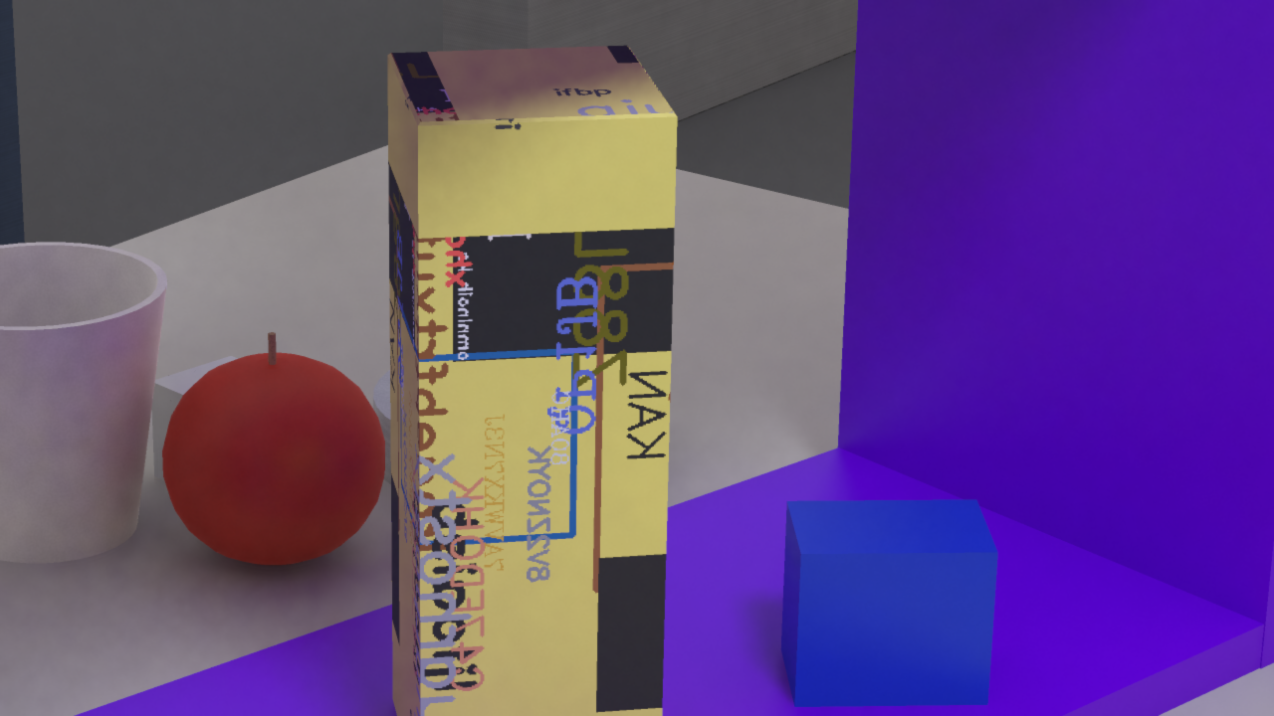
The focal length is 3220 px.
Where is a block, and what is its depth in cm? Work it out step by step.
Position in the image: (888, 603)
Endpoints: (783, 604), (993, 602)
Size in pixels = sqrt((993 - 783)**2 + (604 - 602)**2) = 210 px
True size ~ 6.1 cm
Depth = focal length * true size / size in pixels = 3220 * 6.1 / 210 = 93.5 cm
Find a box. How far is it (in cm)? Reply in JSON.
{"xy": [530, 380], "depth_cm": 82.1}
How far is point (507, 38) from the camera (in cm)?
368.5
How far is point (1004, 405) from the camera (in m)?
1.039
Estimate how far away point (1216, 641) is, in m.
0.966
